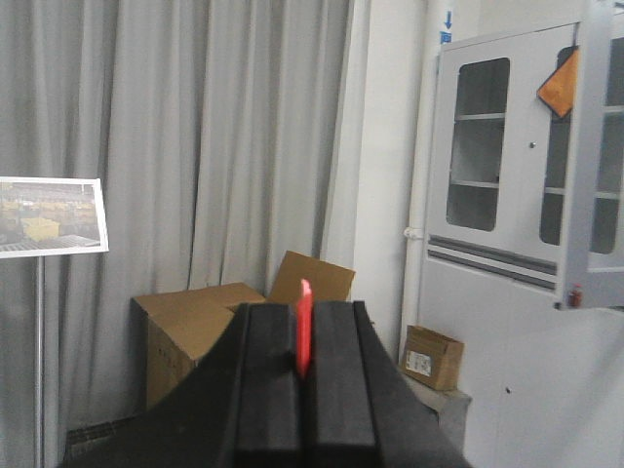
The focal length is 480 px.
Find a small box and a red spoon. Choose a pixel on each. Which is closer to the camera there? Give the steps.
Small box: pixel (429, 356), depth ≈ 188.4 cm
Red spoon: pixel (304, 327), depth ≈ 9.2 cm
Depths: 9.2 < 188.4
Closer: red spoon
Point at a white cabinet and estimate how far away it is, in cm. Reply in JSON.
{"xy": [507, 215], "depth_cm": 170.6}
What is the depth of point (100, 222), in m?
1.21
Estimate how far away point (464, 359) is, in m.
1.88
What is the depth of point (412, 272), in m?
2.12
